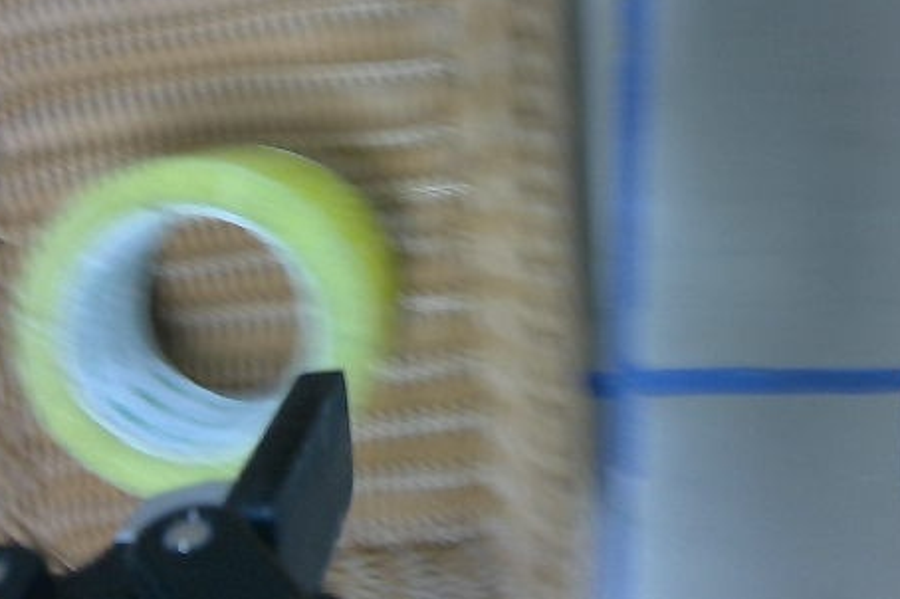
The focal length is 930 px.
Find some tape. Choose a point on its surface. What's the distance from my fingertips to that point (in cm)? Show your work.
Where the fingertips would meet: pixel (626, 390), depth ≈ 15.9 cm
Tape: pixel (110, 397), depth ≈ 30.1 cm
Forward = object depth - fingertip depth = 30.1 - 15.9 = 14.2 cm
Right of the fingertips ≈ -15.8 cm
Down from the fingertips ≈ 3.7 cm
Total distance = sqrt(forward^2 + right^2 + down^2) = sqrt(14.2^2 + (-15.8)^2 + 3.7^2) = 21.6 cm
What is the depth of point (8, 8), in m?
0.33
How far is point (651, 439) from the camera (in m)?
0.35
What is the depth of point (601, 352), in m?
0.34
